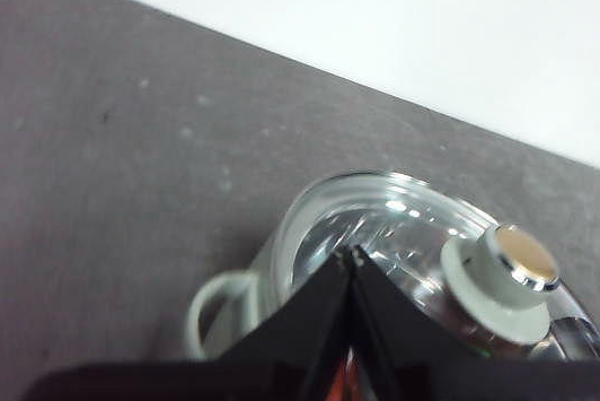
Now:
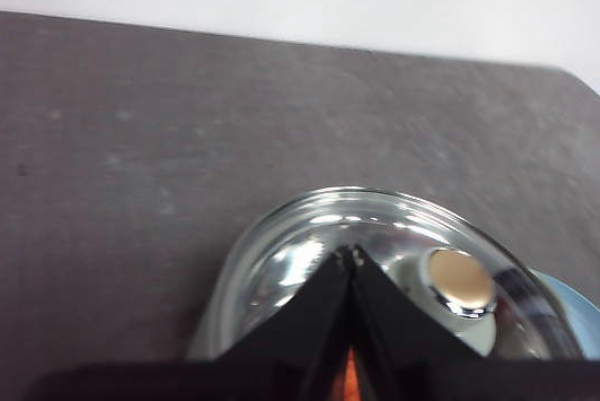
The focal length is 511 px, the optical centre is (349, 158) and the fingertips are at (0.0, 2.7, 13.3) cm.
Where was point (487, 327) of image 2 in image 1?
[542, 313]
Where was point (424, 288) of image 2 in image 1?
[490, 255]
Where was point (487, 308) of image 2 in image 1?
[550, 286]
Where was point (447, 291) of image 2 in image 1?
[513, 259]
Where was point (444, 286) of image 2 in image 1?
[510, 255]
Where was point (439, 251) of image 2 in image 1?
[506, 229]
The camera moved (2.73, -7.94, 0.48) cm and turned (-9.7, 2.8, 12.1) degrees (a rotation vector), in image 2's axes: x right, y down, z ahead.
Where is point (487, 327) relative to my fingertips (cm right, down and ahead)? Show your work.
In image 1: (542, 313)
Lens distortion: small
Without the rotation = (542, 313) rotated by (9.7, -2.8, -12.1) degrees = (527, 182)
Shift in y = 182 - 327 = -145 px
Pixels from centre = 182 - 158 = 24 px
Depth = (focal length * move down - pixels from centre * move ahead) / shift = (511 * (-7.94) - 24 * 0.48) / (-145) = (-4057.34 - 11.52) / (-145) = -4068.86 / (-145) = 28.1 cm
Right of the camera = (x - centre x) * depth / focal length = (487 - 349) * 28.1 / 511 = 7.6 cm
Down from the camera = (y - centre y) * depth / focal length = (327 - 158) * 28.1 / 511 = 9.3 cm
From the fingertips = (right, down, depth) - fingertips = (7.6, 9.3, 28.1) - (0.0, 2.7, 13.3) = (7.6, 6.6, 14.8) cm
Would the fingertips close on that exact spot? no
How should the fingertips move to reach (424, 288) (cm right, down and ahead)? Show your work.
In image 1: (490, 255)
Lens distortion: small
Without the rotation = (490, 255) rotated by (9.7, -2.8, -12.1) degrees = (470, 139)
Shift in y = 139 - 288 = -149 px
Pixels from centre = 139 - 158 = -19 px
Depth = (focal length * move down - pixels from centre * move ahead) / shift = (511 * (-7.94) - (-19) * 0.48) / (-149) = (-4057.34 - (-9.12)) / (-149) = -4048.22 / (-149) = 27.2 cm
Right of the camera = (x - centre x) * depth / focal length = (424 - 349) * 27.2 / 511 = 4.0 cm
Down from the camera = (y - centre y) * depth / focal length = (288 - 158) * 27.2 / 511 = 6.9 cm
From the fingertips = (right, down, depth) - fingertips = (4.0, 6.9, 27.2) - (0.0, 2.7, 13.3) = (4.0, 4.2, 13.9) cm
Would the fingertips close on that exact spot? no
